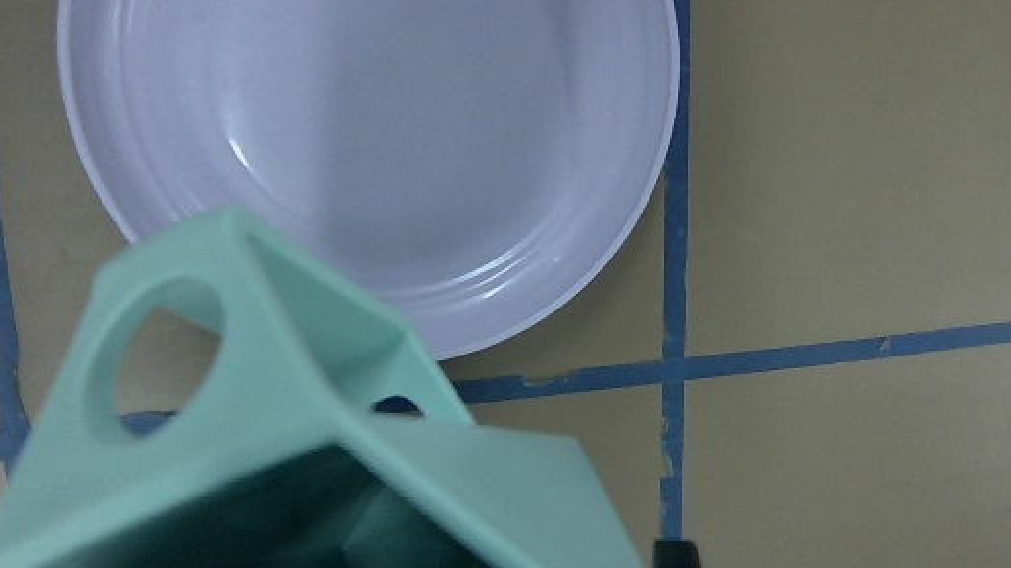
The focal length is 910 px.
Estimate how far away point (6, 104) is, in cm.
29.6
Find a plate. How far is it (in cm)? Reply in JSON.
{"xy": [369, 22], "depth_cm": 30.9}
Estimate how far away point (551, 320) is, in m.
0.339
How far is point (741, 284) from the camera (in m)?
0.351
